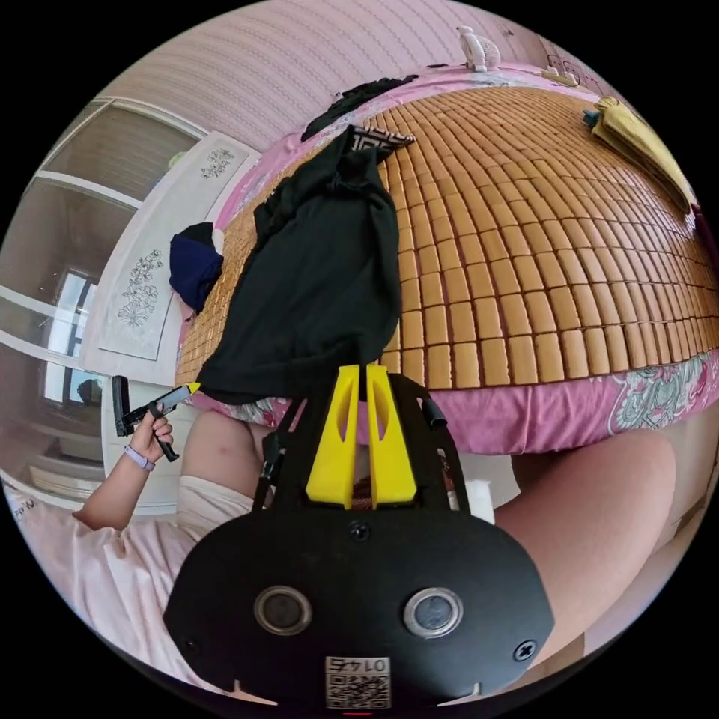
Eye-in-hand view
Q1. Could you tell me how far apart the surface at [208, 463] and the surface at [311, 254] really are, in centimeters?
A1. 45.0

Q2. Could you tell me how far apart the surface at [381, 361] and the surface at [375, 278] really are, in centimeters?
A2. 9.8

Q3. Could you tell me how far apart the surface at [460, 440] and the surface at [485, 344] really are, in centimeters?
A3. 9.3

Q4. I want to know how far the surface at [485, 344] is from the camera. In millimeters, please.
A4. 161

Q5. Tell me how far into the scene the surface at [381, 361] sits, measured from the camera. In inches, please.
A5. 8.4

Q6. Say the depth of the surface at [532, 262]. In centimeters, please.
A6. 14.4

